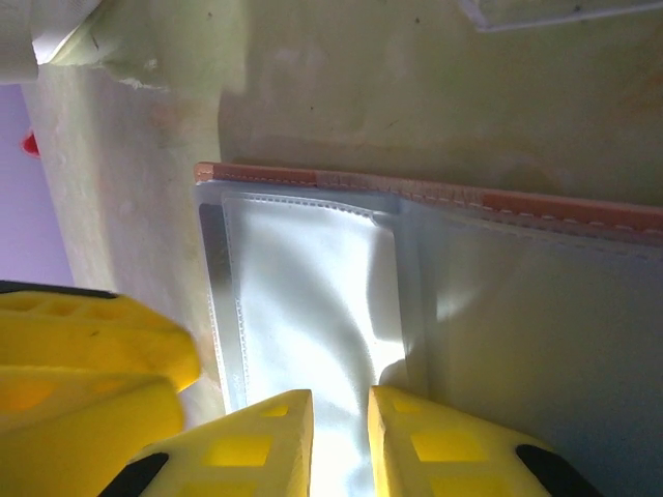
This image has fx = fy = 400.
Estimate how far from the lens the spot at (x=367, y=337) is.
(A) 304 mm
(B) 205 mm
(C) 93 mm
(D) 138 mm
(C) 93 mm
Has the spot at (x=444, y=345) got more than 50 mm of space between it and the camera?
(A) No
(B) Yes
(B) Yes
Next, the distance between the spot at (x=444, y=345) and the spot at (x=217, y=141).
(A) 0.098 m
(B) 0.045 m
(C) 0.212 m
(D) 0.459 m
(A) 0.098 m
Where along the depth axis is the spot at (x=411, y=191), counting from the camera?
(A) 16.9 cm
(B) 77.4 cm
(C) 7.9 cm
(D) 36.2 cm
(C) 7.9 cm
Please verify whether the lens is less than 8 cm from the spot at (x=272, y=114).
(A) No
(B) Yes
(A) No
